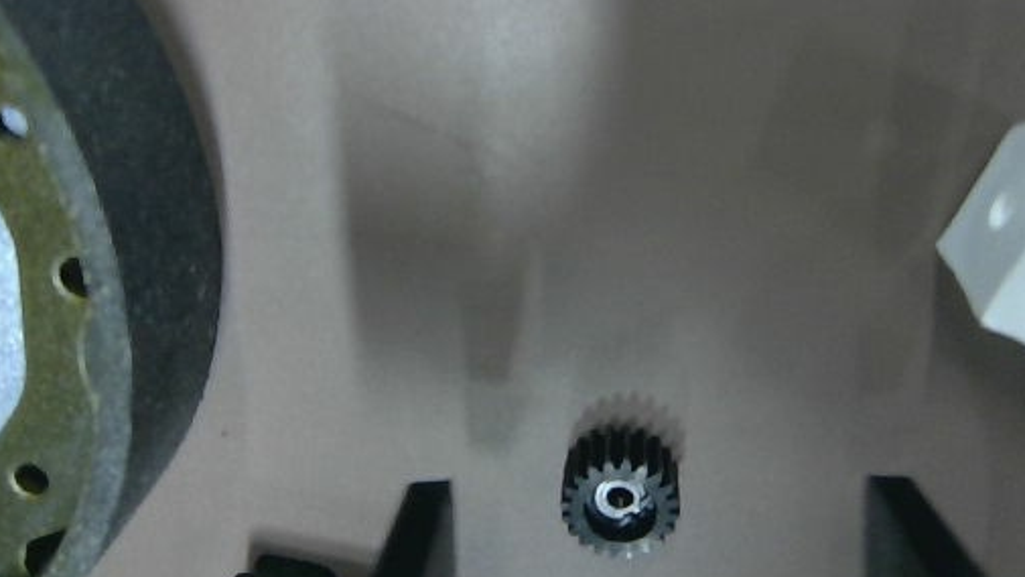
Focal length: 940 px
The range from the camera to the small black toothed bearing gear at column 622, row 498 is 0.174 m.
A gripper closing on the small black toothed bearing gear at column 622, row 498 needs an opening of about 0.021 m.
